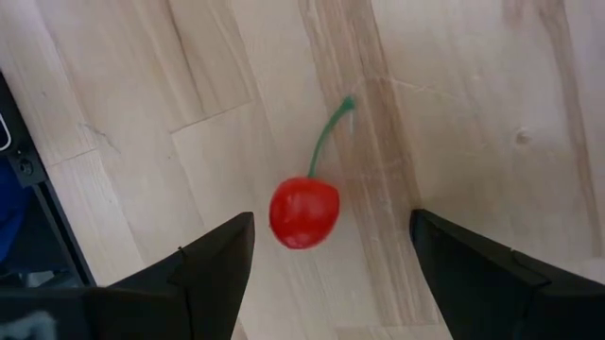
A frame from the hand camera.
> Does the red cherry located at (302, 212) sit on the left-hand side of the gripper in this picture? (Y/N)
Y
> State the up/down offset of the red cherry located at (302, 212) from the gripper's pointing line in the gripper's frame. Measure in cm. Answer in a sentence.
Go 1.0 centimetres up.
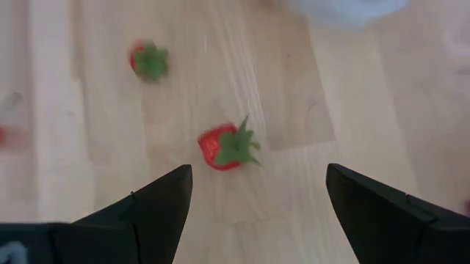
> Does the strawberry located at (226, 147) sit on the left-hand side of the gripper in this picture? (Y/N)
Y
